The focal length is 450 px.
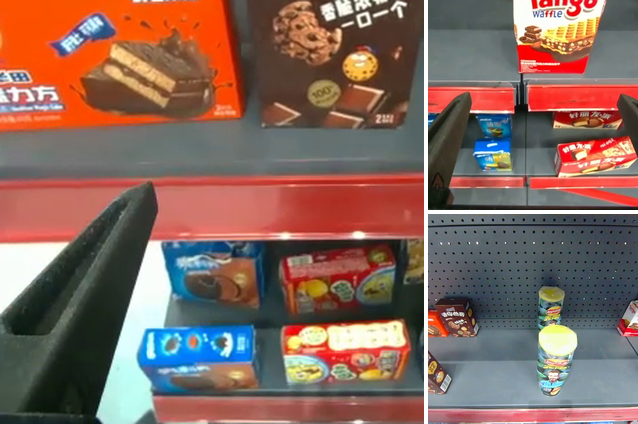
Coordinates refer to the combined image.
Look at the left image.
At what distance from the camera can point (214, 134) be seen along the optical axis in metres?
0.276

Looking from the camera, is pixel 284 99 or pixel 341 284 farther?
pixel 341 284

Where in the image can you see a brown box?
(338, 43)

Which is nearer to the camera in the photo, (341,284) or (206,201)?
(206,201)

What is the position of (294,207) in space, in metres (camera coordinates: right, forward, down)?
(0.046, 0.252, -0.003)

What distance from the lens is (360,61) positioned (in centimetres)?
22.6

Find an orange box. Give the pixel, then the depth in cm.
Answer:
(82, 43), 25.7 cm

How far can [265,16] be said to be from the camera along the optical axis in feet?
0.719

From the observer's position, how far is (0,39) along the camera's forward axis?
0.265 m

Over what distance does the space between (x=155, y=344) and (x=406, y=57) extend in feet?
1.427

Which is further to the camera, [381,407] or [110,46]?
[381,407]

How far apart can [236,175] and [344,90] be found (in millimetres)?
75

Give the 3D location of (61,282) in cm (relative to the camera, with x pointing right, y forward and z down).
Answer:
(-2.9, 9.7, 1.4)

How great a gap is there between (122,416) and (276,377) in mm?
645

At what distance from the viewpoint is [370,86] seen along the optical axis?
0.236 metres

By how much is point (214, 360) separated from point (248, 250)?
0.137 metres

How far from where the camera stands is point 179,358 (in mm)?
533

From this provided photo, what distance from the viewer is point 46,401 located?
0.078 metres

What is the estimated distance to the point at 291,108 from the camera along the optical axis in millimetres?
258
